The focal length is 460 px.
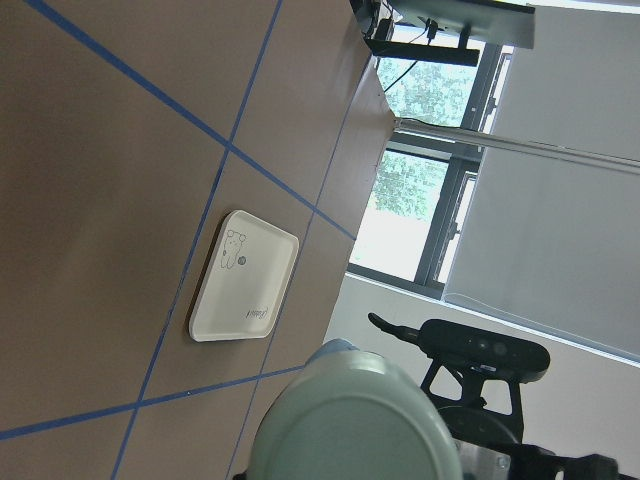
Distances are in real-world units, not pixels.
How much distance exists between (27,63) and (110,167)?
134mm

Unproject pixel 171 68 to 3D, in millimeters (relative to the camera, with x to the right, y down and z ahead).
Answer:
(-175, -205, 547)

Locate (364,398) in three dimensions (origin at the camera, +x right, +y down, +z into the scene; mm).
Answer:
(13, 47, 139)

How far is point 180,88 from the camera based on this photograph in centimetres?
56.9

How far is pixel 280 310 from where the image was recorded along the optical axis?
104.4 centimetres

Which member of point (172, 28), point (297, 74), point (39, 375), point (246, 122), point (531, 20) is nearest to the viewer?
point (39, 375)

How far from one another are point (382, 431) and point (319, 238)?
39.57 inches

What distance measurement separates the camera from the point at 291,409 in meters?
0.15

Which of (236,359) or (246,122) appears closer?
(246,122)

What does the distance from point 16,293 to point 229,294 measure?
394 millimetres

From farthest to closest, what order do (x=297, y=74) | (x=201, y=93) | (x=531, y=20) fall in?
(x=531, y=20) → (x=297, y=74) → (x=201, y=93)

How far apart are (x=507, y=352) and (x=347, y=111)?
84.5 cm

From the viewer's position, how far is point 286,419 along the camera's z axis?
145mm

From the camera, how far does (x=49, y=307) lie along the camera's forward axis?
48.3 centimetres

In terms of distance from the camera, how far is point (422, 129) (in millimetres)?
1398

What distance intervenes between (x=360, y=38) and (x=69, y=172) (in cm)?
76.4

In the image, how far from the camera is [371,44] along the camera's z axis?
1200 mm

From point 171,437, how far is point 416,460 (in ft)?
2.43

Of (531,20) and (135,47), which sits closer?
(135,47)

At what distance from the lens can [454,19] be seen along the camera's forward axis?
103.9 centimetres

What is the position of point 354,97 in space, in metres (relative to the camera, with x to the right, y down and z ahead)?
(0.081, -0.340, 1.091)

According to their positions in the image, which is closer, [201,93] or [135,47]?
[135,47]

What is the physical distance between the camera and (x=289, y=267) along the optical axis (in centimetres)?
101.7
